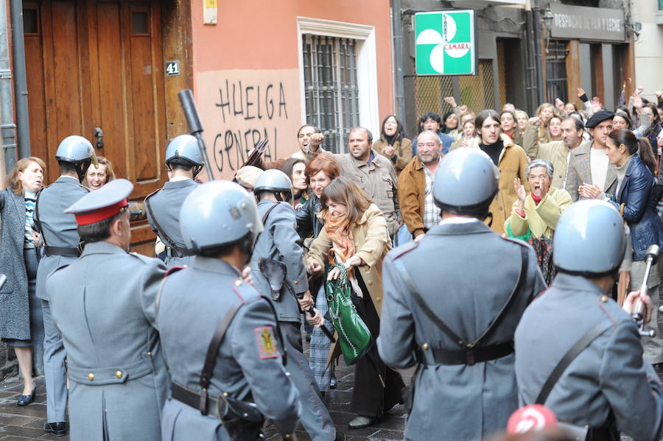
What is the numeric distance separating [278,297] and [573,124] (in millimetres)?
5439

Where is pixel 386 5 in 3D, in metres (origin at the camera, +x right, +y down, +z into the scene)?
(0.83, -3.26, 14.78)

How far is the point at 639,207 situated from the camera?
763 centimetres

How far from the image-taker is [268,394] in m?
3.37

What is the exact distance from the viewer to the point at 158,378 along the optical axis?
397cm

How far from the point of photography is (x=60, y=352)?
22.6 ft

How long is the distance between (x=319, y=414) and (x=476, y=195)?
257 cm

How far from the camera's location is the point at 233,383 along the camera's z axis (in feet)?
11.3

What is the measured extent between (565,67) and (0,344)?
1768 centimetres

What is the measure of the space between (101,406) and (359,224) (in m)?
2.89

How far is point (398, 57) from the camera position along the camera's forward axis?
1495cm

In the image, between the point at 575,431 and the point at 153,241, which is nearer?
the point at 575,431

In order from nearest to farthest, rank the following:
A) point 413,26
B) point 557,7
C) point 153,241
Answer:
point 153,241
point 413,26
point 557,7

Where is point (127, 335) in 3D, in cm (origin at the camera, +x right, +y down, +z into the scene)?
(-81, 46, 390)

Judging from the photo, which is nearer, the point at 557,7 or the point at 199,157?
the point at 199,157

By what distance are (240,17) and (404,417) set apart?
19.9 feet

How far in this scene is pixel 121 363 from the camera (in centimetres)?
391

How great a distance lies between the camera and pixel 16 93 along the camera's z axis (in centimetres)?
826

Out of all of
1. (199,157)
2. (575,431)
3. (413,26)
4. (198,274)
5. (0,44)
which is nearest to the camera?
(575,431)

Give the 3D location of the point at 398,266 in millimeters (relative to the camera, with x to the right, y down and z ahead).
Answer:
(256, 174, 3715)

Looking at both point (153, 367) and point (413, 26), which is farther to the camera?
point (413, 26)

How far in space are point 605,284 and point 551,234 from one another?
13.5 ft

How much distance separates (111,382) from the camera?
392 cm
